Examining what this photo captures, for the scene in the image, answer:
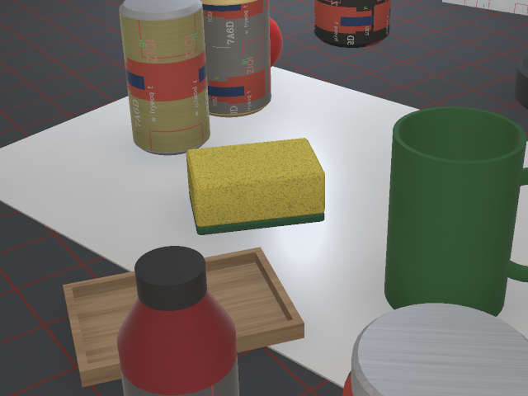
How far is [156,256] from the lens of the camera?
14.70 inches

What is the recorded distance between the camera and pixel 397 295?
52.5 centimetres

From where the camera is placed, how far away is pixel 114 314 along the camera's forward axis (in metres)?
0.530

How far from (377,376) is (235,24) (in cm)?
50.1

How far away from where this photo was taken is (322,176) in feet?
1.986

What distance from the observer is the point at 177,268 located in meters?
0.365

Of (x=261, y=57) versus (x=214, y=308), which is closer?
(x=214, y=308)

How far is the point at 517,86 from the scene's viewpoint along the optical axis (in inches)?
31.23

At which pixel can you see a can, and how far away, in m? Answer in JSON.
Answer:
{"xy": [166, 74], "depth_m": 0.683}

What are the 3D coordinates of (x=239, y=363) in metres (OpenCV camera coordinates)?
(-0.014, 0.094, 0.495)

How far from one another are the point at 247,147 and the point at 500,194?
22.3 cm

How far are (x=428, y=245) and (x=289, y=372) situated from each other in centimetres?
10.6

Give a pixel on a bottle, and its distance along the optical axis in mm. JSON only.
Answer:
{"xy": [176, 331], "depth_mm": 363}

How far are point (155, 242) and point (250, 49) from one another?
0.229 metres

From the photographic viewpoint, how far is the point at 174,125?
27.77 inches

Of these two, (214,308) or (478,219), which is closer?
(214,308)

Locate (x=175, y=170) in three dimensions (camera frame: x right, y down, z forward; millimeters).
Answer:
(-71, -22, 699)

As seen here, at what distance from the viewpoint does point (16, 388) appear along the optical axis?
48.2cm

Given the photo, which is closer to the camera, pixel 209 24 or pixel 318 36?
pixel 209 24
